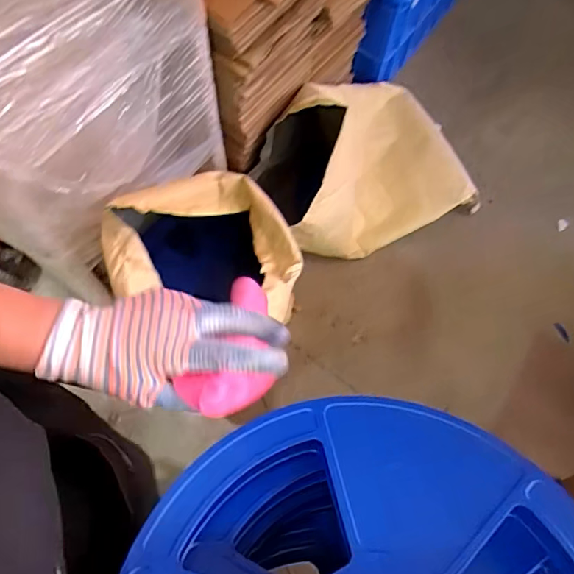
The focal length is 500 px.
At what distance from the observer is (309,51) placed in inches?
42.80

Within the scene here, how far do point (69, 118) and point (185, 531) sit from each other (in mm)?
607

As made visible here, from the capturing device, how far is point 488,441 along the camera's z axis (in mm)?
374

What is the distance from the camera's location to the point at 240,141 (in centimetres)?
112.6

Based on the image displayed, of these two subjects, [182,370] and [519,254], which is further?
[519,254]

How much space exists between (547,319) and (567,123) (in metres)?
0.588

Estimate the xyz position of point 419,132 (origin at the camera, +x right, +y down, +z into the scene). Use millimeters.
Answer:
(361, -419, 1360)

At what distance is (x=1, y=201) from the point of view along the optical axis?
0.728 meters

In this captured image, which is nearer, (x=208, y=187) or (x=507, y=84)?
(x=208, y=187)

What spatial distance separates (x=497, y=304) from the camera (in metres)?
1.304

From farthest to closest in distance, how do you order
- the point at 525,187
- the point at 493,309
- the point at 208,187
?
the point at 525,187 > the point at 493,309 > the point at 208,187

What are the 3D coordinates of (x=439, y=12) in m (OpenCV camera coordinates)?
(0.447, -0.802, 1.464)

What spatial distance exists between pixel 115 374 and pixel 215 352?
7.6cm

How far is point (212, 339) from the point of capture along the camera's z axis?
0.360m

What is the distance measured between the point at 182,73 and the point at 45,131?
0.285 m

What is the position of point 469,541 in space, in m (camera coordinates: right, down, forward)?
(0.122, 0.169, 0.333)

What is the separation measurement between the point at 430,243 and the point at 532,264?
0.292m

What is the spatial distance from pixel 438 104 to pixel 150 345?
132.5cm

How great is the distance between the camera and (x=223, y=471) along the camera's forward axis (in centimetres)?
36.2

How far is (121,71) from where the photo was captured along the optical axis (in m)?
0.743

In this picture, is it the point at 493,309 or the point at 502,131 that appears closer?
the point at 493,309

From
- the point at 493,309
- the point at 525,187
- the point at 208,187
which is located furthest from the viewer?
the point at 525,187

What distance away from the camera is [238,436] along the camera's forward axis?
14.66 inches
